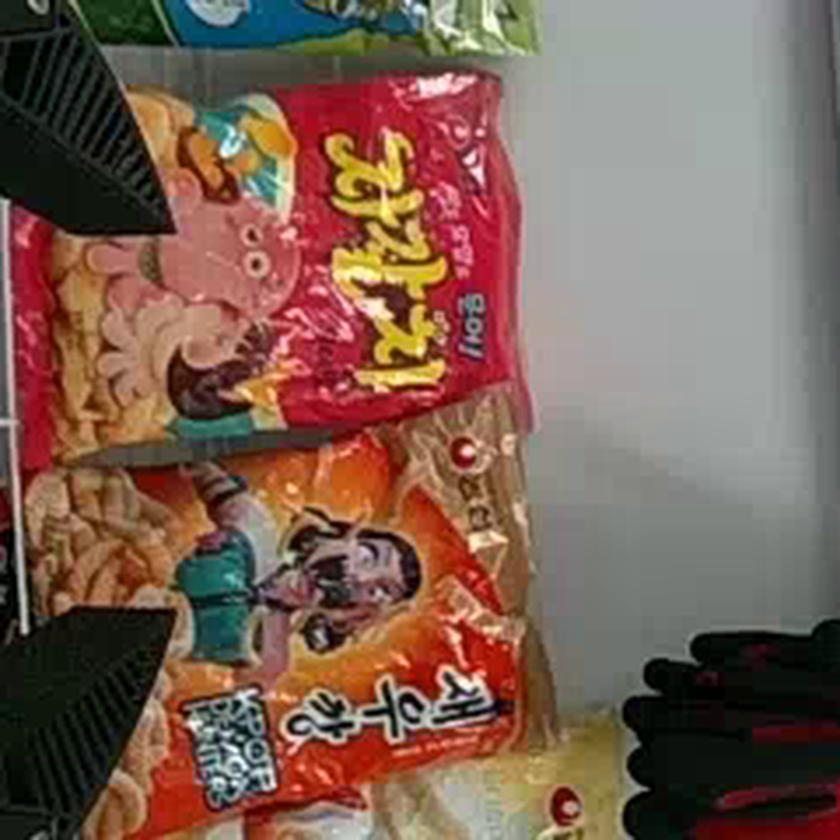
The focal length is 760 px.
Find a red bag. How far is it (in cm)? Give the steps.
Pixel: (309, 316)
Opposite edges: (17, 286), (515, 241)
Apparent size = sqrt((515 - 17)^2 + (286 - 241)^2) = 500 px
True size: about 21.9 cm
Distance = focal length * true size / apparent size = 760 * 21.9 / 500 = 33.3 cm
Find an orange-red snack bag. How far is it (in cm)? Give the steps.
Pixel: (334, 554)
Opposite edges: (265, 455), (324, 792)
Apparent size = sqrt((324 - 265)^2 + (792 - 455)^2) = 342 px
True size: about 15.0 cm
Distance = focal length * true size / apparent size = 760 * 15.0 / 342 = 33.3 cm
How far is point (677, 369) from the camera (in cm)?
37.8
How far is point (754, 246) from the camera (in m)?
0.37
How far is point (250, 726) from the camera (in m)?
0.32
